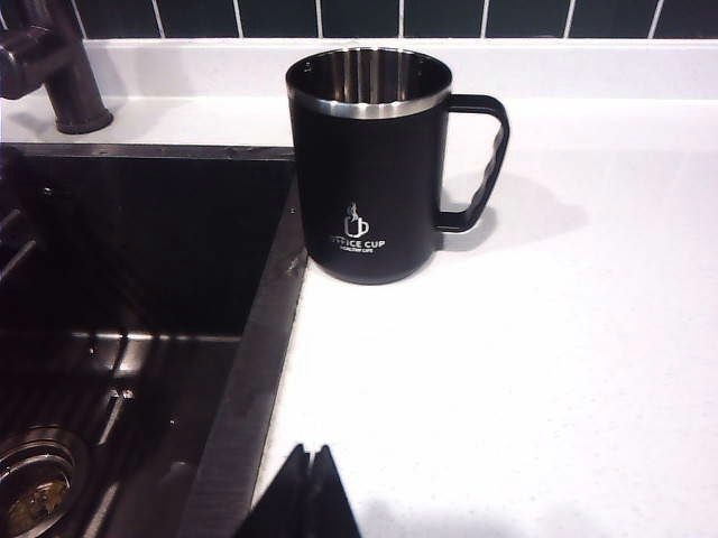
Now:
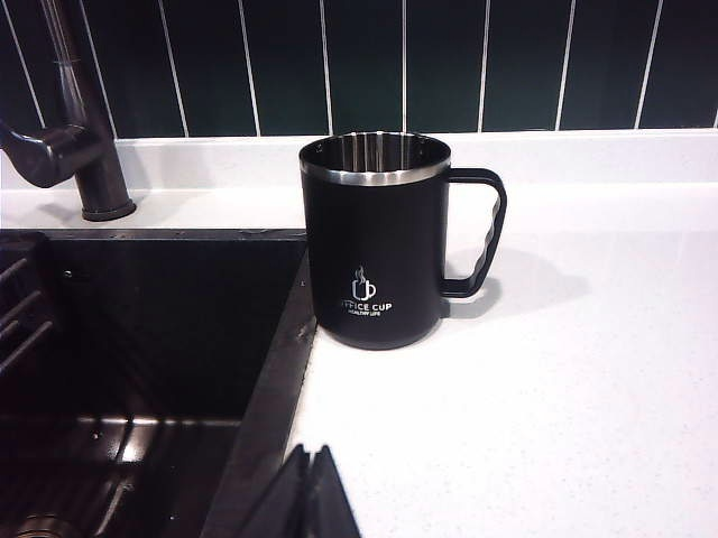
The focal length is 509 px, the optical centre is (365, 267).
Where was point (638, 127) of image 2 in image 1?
[653, 36]
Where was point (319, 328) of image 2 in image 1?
[310, 261]
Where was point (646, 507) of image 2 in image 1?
[626, 448]
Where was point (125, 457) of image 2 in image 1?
[122, 370]
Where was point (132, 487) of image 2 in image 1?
[132, 396]
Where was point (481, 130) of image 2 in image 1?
[485, 36]
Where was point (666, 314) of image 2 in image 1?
[663, 248]
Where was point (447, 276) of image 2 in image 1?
[442, 208]
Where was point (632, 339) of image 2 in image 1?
[626, 274]
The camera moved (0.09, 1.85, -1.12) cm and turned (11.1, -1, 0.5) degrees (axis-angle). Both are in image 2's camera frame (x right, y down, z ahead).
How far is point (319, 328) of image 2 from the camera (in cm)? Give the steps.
Match in image 1: (310, 261)
Lens distortion: small
Corrected for the turn = (310, 261) rotated by (-11.1, 1, -0.5) degrees = (319, 361)
Disparity in y = 361 − 328 = 33 px
Pixels from centre = 361 − 267 = 94 px
Depth = (focal length × move down − pixels from centre × move ahead) / disparity = (509 × 1.85 − 94 × (-1.12)) / 33 = (941.65 − (-105.28)) / 33 = 1046.93 / 33 = 31.7 cm
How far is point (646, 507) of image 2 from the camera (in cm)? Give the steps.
Match in image 1: (626, 448)
Lens distortion: small
Corrected for the turn = (626, 448) rotated by (-11.1, 1, -0.5) degrees = (665, 569)
Disparity in y = 569 − 507 = 62 px
Pixels from centre = 569 − 267 = 302 px
Depth = (focal length × move down − pixels from centre × move ahead) / disparity = (509 × 1.85 − 302 × (-1.12)) / 62 = (941.65 − (-338.24)) / 62 = 1279.89 / 62 = 20.6 cm
